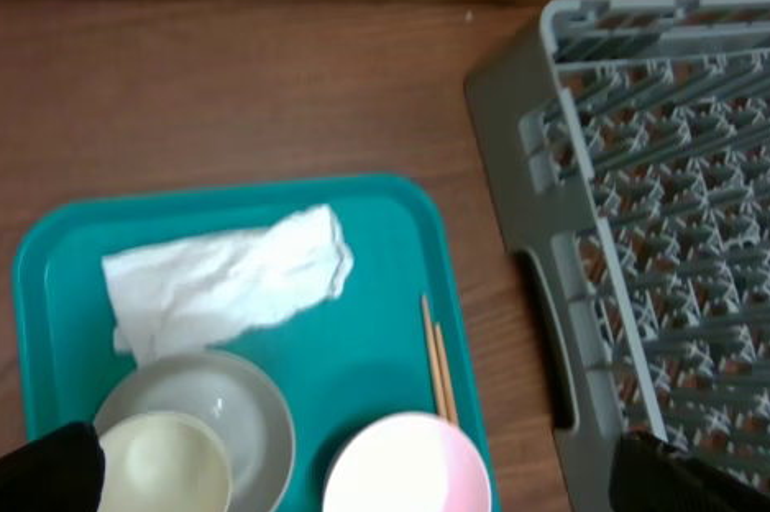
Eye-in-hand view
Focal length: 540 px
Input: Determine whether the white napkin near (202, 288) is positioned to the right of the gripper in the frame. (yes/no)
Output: No.
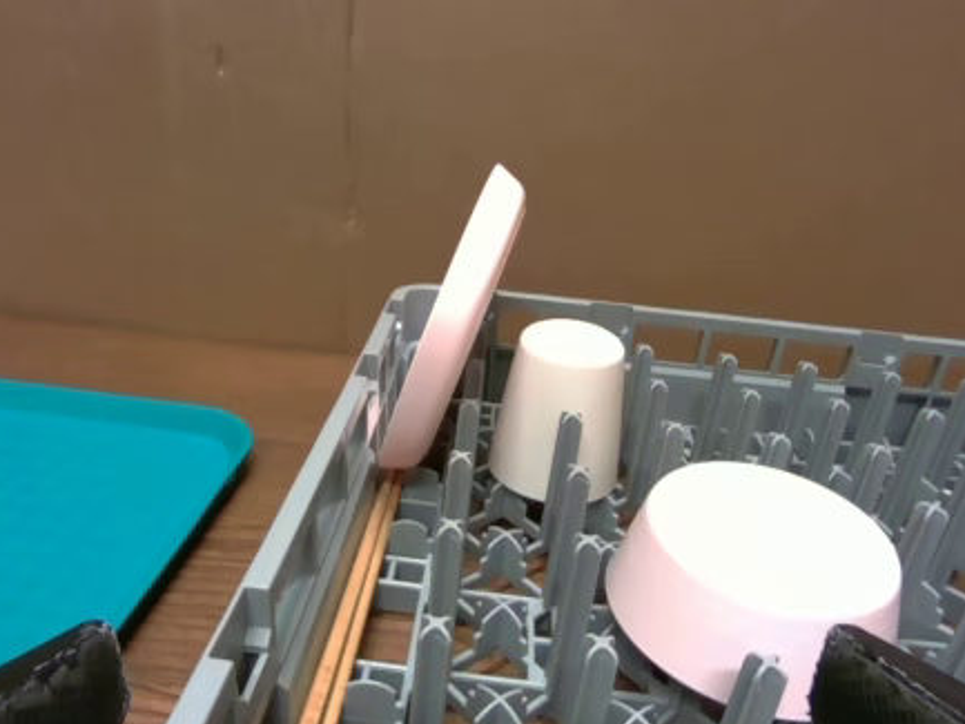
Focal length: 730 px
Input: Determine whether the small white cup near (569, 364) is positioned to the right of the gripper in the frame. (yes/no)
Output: Yes.
